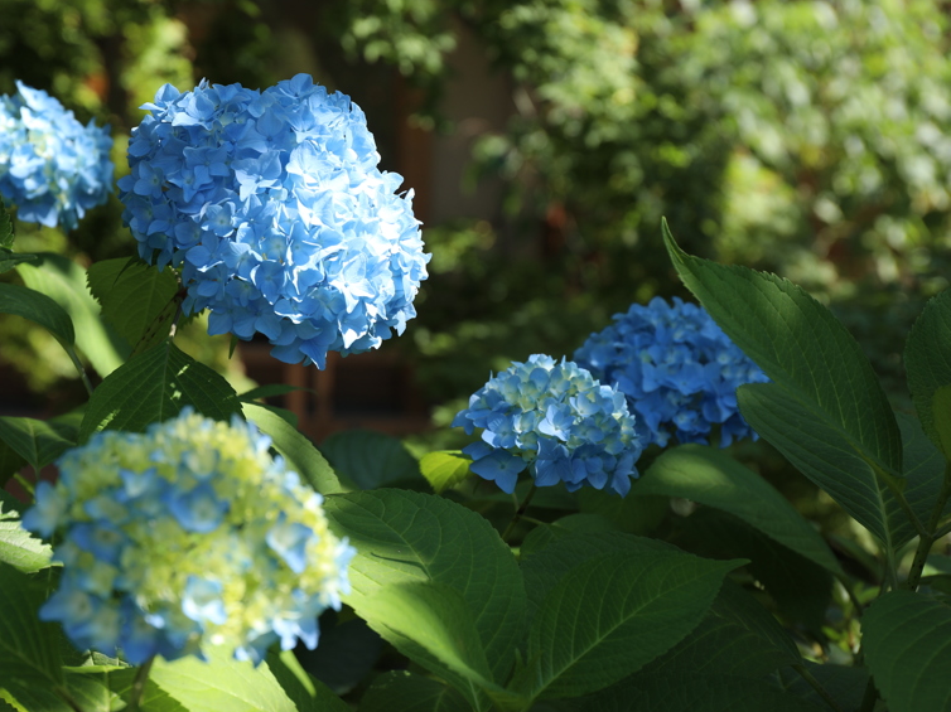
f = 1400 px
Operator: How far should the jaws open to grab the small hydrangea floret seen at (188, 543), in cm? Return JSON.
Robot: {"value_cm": 12.0}
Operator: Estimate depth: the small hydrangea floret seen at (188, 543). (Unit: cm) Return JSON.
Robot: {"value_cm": 51.4}
